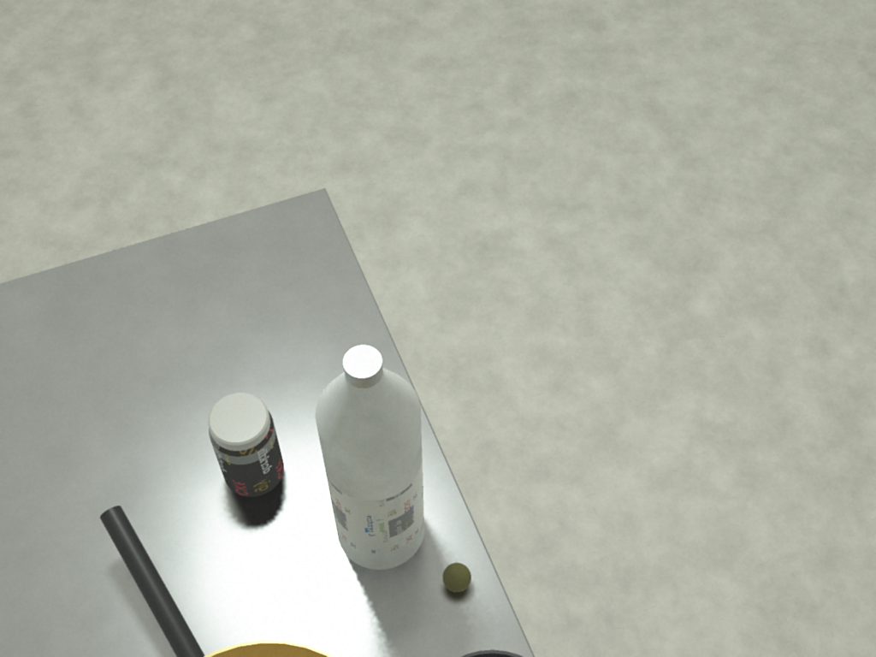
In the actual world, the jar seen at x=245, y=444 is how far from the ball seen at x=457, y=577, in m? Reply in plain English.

~0.237 m

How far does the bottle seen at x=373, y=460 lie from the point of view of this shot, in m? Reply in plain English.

Somewhere near 0.912 m.

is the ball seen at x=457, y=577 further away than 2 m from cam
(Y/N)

N

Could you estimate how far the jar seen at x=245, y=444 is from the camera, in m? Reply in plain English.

1.056 m or so.

